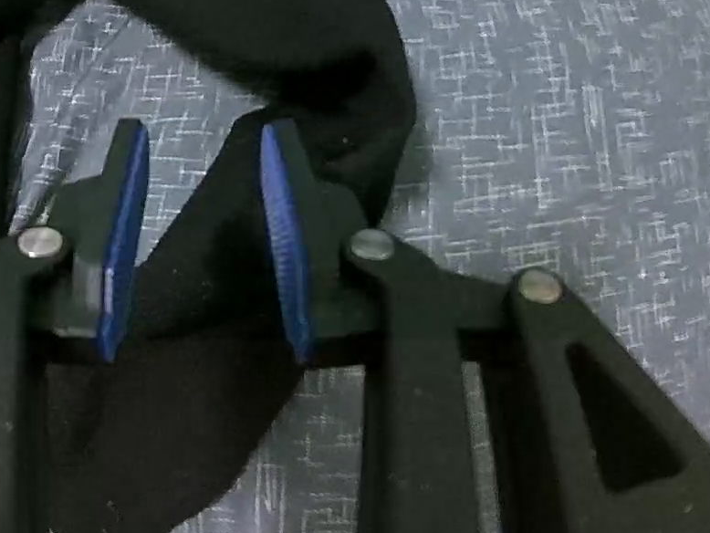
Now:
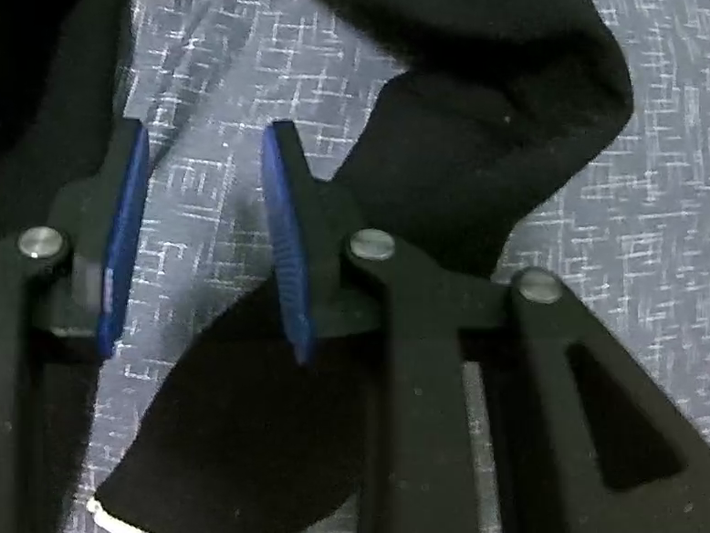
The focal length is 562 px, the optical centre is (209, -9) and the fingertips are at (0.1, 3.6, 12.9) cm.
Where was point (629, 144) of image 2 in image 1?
[511, 153]
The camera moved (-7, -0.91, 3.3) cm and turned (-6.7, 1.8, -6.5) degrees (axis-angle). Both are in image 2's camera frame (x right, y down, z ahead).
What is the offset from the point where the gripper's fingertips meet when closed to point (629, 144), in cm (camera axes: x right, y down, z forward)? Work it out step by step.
In image 1: (511, 153)
Lens distortion: too large to triangulate
Depth ≈ 19.4 cm
Right of the camera ≈ 19.0 cm
Down from the camera ≈ 6.9 cm
Offset = (right, down, depth) - fingertips = (19.0, 6.9, 19.4) - (0.1, 3.6, 12.9) = (18.9, 3.3, 6.5) cm
Is that point where the fingertips would close? no
